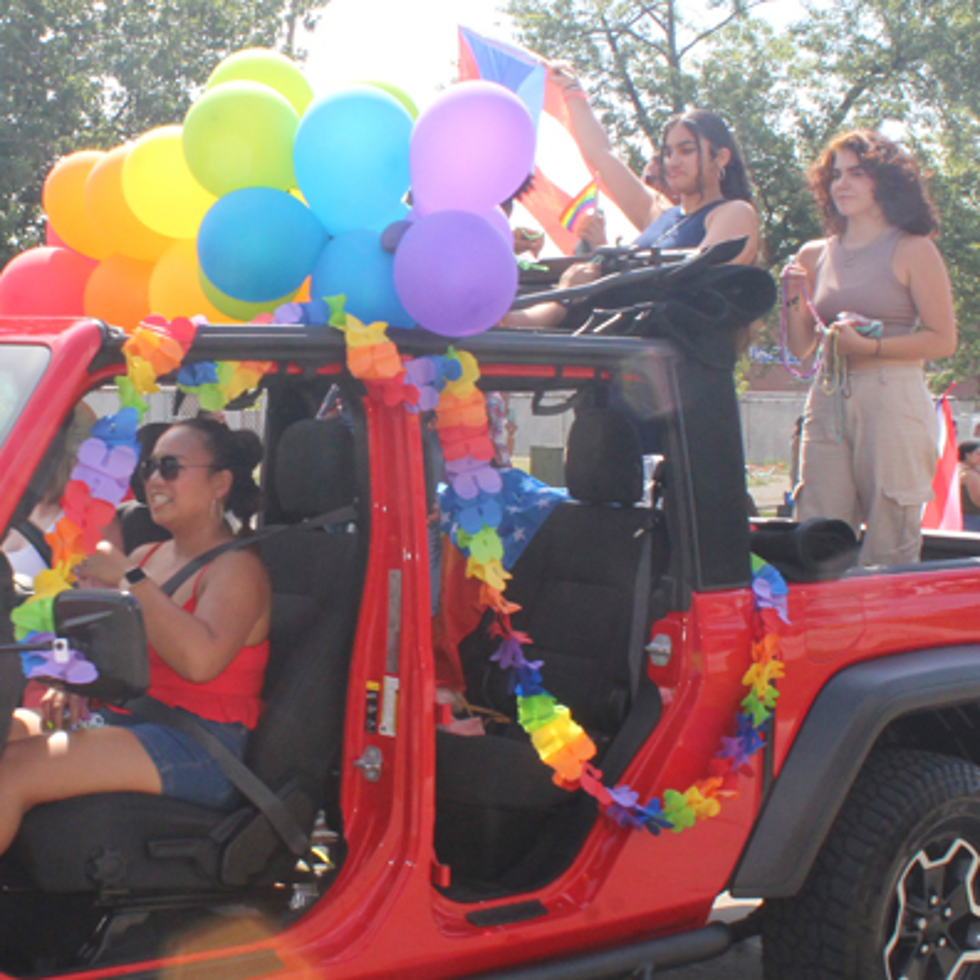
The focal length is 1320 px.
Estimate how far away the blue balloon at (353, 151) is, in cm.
297.7
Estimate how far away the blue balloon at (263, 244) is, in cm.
298.6
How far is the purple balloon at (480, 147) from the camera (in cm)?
297.7
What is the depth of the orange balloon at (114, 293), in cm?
348.8
